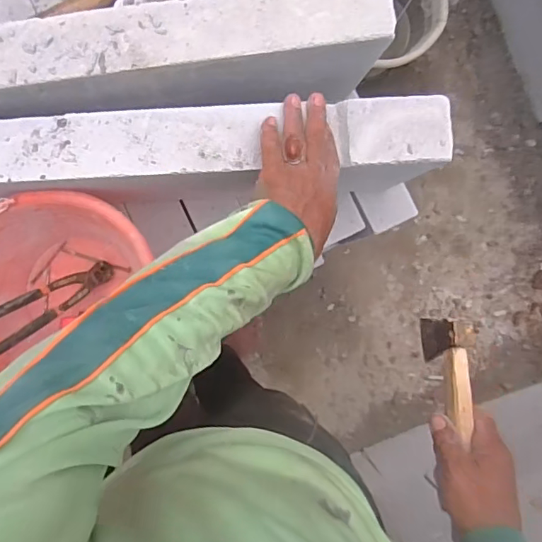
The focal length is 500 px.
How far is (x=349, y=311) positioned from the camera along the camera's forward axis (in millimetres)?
1338

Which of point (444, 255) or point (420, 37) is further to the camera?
point (444, 255)

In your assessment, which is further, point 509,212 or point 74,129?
point 509,212

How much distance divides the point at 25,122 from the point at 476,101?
3.936 feet

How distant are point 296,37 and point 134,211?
0.332 m

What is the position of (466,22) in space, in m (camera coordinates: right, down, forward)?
(0.489, -0.636, 1.311)

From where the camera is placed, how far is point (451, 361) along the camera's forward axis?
1.910ft

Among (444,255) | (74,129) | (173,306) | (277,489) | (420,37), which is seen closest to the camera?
(173,306)

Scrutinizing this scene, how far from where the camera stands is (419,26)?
119.8cm

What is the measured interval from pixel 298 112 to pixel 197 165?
11.9cm

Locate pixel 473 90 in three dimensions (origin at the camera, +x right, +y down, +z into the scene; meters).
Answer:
(0.502, -0.461, 1.321)

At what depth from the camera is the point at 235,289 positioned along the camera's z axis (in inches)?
15.30

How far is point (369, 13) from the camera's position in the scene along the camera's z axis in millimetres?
539

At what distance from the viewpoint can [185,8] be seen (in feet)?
1.697

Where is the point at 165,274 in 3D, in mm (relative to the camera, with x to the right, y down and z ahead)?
(-80, 2, 371)

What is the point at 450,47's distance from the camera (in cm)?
131.6

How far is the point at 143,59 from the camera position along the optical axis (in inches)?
20.08

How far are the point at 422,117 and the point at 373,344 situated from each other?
0.926 metres

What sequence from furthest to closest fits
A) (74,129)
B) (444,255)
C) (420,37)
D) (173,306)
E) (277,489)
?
(444,255)
(420,37)
(74,129)
(277,489)
(173,306)

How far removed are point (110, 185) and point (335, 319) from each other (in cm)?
78.9

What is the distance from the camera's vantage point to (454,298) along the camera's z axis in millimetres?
1335

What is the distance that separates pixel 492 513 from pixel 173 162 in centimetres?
44.8

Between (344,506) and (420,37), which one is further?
(420,37)
